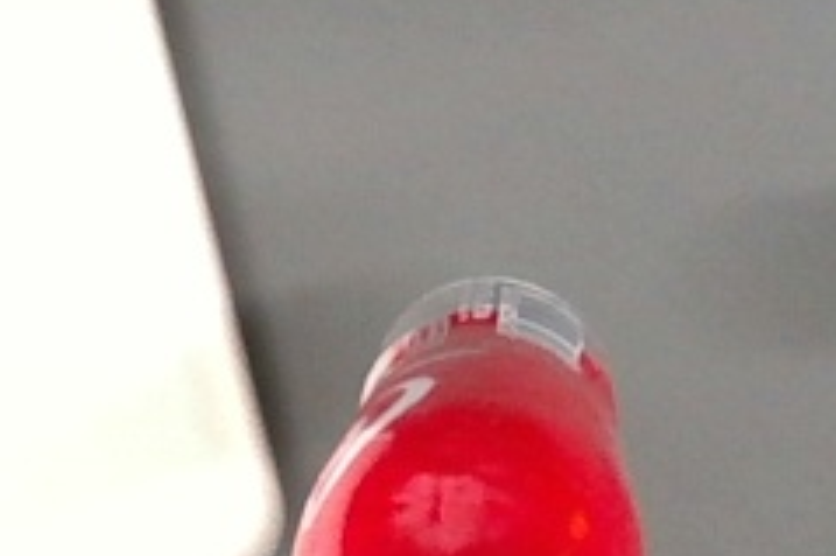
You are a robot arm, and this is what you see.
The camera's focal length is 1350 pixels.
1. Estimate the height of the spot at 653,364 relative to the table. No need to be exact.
Its height is 0 cm.
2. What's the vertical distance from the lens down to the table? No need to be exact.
The camera is at 44 cm.
